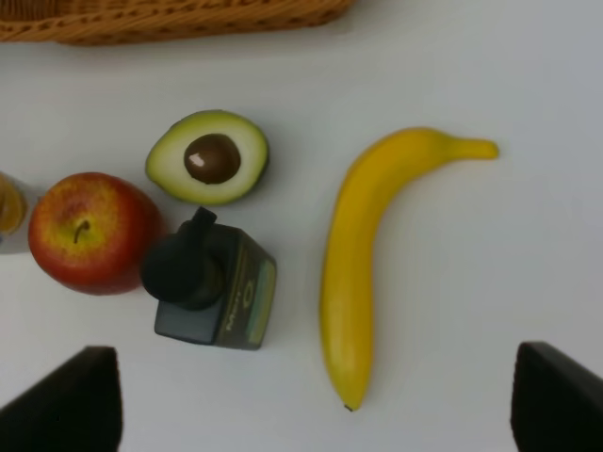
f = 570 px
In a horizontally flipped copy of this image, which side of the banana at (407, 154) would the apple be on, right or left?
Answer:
right
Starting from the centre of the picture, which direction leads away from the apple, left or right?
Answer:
right
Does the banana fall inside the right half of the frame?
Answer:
yes
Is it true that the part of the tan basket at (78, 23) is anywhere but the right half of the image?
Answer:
yes
